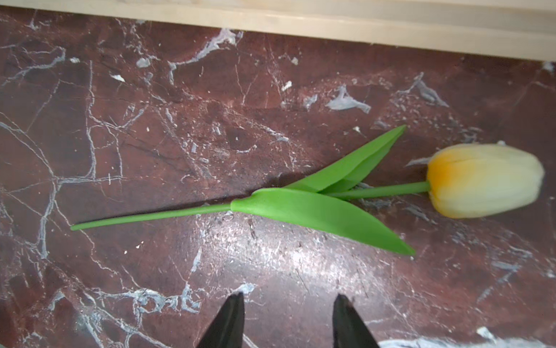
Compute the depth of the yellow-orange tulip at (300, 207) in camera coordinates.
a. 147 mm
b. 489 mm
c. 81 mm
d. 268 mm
a
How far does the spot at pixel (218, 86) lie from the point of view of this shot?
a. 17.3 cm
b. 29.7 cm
a
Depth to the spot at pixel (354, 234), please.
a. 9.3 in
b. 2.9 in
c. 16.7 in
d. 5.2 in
d
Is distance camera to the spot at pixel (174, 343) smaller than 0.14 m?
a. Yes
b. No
b
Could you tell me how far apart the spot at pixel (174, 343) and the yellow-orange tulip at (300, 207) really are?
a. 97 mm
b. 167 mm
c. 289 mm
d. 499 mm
b
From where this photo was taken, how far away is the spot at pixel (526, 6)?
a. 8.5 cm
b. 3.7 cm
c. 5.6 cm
a
